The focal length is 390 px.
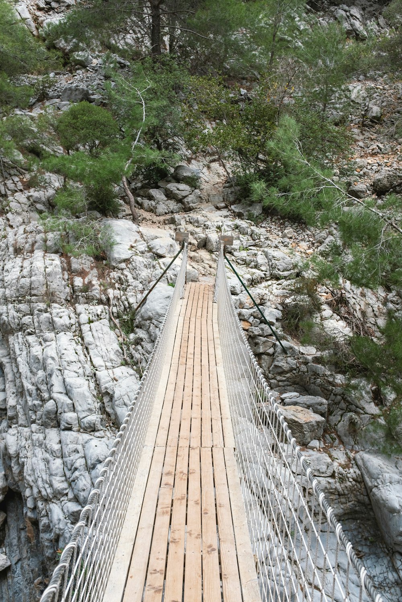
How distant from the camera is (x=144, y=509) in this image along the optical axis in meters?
2.33

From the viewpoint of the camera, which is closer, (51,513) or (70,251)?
(51,513)

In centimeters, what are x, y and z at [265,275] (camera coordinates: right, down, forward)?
(132, -52, 805)

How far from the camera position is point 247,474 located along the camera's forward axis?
2578mm

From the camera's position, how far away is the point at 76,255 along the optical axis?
7621mm

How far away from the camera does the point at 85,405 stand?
5613 millimetres

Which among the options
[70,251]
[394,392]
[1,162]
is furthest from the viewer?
[1,162]

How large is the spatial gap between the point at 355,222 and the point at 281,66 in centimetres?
791

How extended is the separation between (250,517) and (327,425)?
422cm

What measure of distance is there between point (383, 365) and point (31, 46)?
13753 millimetres

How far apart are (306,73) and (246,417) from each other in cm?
1163

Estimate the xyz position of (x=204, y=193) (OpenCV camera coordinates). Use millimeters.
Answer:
(95, -3002, 10914)

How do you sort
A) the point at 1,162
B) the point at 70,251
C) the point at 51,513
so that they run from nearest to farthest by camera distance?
1. the point at 51,513
2. the point at 70,251
3. the point at 1,162

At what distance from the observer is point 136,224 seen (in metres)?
9.15

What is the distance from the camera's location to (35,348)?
20.9ft

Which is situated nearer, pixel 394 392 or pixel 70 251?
pixel 394 392

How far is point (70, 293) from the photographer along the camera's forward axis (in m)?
7.21

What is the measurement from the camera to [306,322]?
22.2ft

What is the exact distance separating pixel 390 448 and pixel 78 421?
4.38 m

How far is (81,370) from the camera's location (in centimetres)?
602

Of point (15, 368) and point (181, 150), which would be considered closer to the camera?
point (15, 368)

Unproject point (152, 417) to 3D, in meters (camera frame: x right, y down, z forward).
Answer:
(-0.41, 1.00, 3.34)

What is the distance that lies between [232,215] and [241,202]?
28.3 inches
